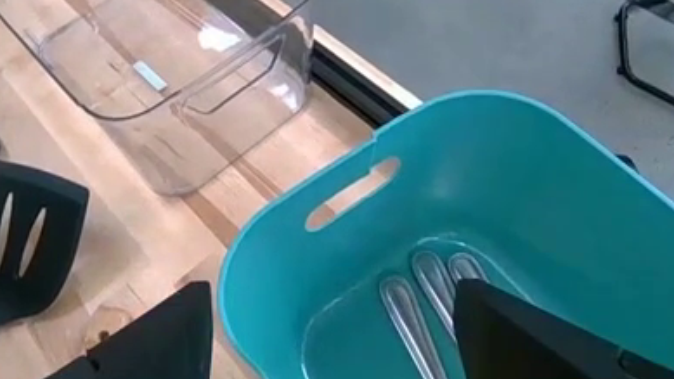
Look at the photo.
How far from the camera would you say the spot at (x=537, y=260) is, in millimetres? ~344 millimetres
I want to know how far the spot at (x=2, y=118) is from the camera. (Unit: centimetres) ~44.7 centimetres
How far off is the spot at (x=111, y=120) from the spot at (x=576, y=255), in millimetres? ~348 millimetres
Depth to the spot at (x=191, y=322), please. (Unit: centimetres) ~8.4 centimetres
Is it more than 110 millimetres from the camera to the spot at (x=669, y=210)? Yep
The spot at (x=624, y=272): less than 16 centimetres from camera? Nope
